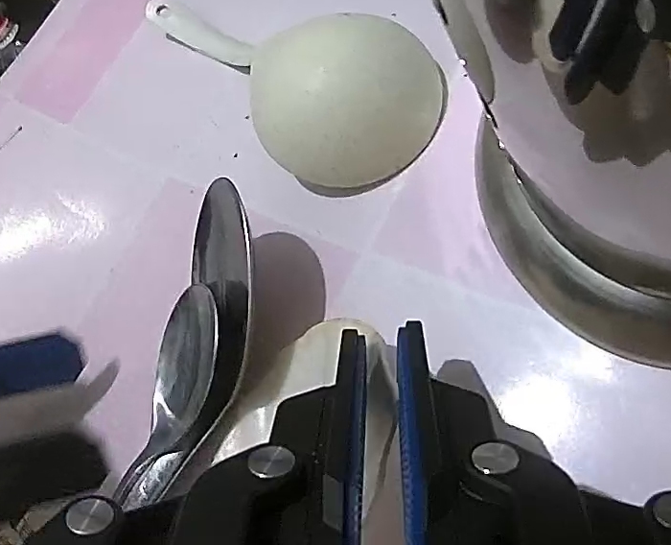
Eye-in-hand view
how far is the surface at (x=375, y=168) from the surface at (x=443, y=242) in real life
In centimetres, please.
Roughly 2.9 centimetres
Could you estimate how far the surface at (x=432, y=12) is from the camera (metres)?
Roughly 0.186 metres
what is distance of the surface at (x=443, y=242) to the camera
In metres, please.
Roughly 0.152 metres
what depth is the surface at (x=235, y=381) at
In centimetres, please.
Roughly 14.3 centimetres
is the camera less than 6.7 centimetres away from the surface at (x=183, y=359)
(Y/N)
N
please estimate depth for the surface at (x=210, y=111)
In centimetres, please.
Roughly 22.2 centimetres
